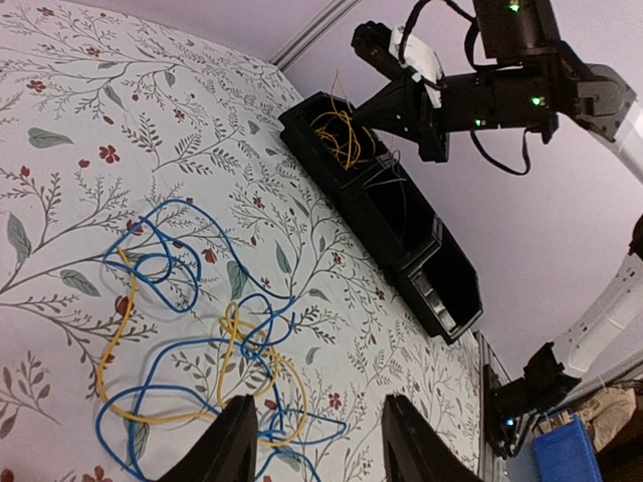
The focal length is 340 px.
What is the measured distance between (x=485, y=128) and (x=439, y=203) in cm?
37.6

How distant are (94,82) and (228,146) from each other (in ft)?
0.48

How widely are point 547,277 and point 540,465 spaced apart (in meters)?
0.40

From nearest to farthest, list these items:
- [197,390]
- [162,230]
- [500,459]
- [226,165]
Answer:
[197,390]
[162,230]
[226,165]
[500,459]

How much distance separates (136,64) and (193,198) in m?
0.17

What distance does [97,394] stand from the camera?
0.12 m

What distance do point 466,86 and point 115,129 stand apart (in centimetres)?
29.6

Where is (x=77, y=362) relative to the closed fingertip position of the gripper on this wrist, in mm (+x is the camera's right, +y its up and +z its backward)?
(-107, -4, -26)

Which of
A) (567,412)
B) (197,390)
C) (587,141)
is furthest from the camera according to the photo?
(567,412)

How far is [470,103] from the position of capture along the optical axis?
27.6 centimetres

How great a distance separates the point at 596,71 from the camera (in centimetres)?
20.5

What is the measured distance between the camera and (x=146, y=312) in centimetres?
16.3

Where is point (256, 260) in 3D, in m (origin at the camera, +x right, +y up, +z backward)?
(-0.048, -0.018, -0.260)

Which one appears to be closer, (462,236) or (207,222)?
(207,222)

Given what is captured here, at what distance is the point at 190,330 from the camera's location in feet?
0.59

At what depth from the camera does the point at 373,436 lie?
0.777 feet

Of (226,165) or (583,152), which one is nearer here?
(226,165)

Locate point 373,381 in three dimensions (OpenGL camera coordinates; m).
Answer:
(0.048, -0.127, -0.281)

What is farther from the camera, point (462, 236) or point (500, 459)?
point (462, 236)

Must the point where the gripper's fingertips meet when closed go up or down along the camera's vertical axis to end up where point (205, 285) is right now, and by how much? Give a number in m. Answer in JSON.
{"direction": "up", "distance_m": 0.021}

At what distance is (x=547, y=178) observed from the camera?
553 millimetres

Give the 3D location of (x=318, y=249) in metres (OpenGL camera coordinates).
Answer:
(0.000, -0.013, -0.346)

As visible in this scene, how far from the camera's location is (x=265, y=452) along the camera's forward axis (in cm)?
16.5

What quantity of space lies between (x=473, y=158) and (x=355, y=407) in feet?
1.74

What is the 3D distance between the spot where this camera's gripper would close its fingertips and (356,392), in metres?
0.18

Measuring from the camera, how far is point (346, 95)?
2.195 ft

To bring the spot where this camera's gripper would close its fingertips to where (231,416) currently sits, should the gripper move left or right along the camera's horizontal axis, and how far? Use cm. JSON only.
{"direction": "left", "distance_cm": 2.3}
